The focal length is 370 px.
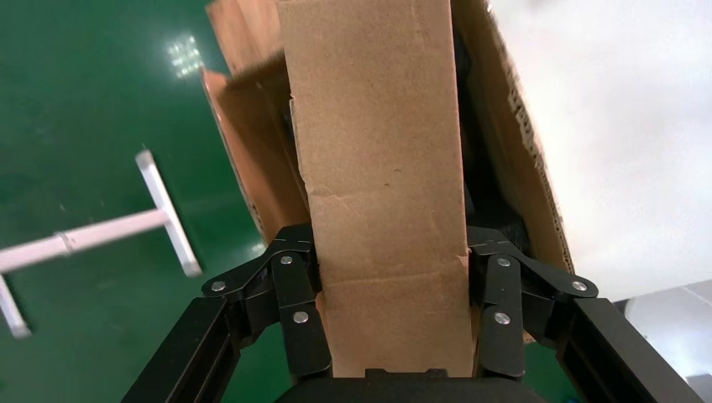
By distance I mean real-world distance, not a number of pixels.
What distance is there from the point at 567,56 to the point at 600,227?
0.763 feet

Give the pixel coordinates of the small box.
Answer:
[377,152]

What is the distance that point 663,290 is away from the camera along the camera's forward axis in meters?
0.54

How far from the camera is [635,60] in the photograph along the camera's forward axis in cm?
43.4

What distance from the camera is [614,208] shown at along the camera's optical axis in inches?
19.17

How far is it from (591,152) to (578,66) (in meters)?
0.11

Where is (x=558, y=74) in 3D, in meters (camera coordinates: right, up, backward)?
(0.252, 0.165, -0.453)

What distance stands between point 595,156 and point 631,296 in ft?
0.71

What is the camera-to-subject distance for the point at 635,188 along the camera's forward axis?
0.47 metres

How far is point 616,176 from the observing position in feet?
1.56

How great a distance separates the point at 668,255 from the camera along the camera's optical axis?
49.2cm

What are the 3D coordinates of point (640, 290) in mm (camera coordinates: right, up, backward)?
(402, -119, -513)

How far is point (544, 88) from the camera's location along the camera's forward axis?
46.0 cm

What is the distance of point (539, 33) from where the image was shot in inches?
17.50
